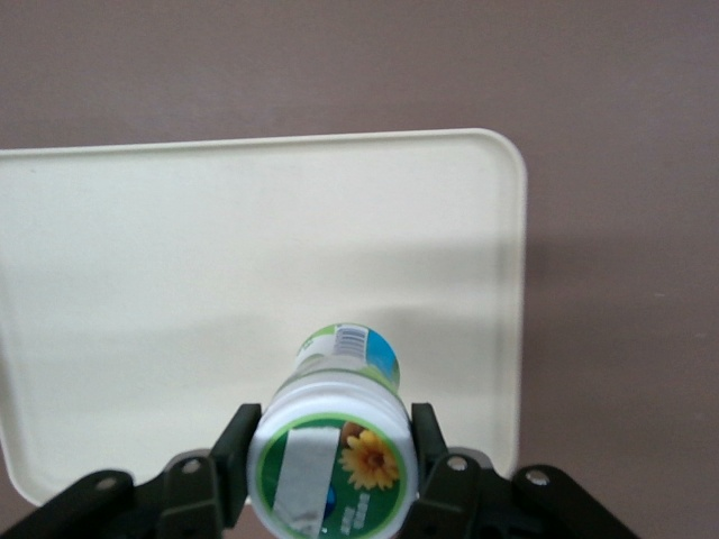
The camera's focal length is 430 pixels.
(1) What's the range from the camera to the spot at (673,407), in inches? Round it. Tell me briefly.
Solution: Looking through the camera, the spot at (673,407) is about 13 inches away.
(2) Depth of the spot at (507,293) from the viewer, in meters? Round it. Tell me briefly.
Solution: The camera sees the spot at (507,293) at a depth of 0.31 meters.
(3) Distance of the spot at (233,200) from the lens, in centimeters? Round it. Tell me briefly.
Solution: The z-distance from the camera to the spot at (233,200) is 30 centimeters.
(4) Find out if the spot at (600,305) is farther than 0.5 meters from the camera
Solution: nope
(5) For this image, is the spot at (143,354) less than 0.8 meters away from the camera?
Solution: yep
